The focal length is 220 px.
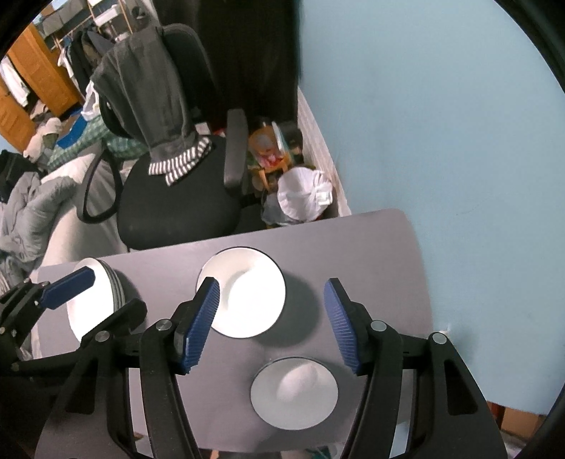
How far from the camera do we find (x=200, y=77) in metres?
0.49

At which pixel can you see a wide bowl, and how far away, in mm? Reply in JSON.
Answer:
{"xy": [246, 293], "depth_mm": 305}

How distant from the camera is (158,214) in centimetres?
61.4

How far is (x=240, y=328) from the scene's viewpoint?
262 mm

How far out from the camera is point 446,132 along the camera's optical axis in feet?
0.64

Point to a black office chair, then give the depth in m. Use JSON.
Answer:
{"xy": [181, 207], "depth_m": 0.618}

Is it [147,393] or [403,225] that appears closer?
[147,393]

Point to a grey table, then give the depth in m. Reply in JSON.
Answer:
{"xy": [371, 247], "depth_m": 0.326}

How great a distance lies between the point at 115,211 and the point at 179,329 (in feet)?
2.64

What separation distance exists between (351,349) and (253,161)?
2.880 ft

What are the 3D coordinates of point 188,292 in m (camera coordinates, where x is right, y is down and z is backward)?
(-0.148, 0.101, -0.317)

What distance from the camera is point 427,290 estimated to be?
295mm

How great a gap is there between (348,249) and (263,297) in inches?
5.74

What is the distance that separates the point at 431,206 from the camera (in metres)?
0.27

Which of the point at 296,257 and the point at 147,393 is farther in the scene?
the point at 296,257

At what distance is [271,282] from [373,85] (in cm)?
39.0

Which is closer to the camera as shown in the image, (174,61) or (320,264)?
(320,264)

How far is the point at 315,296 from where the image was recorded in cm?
30.8

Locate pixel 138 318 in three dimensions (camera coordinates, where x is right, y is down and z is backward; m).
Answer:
(-0.087, 0.054, -0.104)

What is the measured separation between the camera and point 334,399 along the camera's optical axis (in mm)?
208

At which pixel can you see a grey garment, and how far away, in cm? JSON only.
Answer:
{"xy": [149, 97], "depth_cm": 51.1}

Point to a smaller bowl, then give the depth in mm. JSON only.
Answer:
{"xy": [296, 397], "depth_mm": 249}
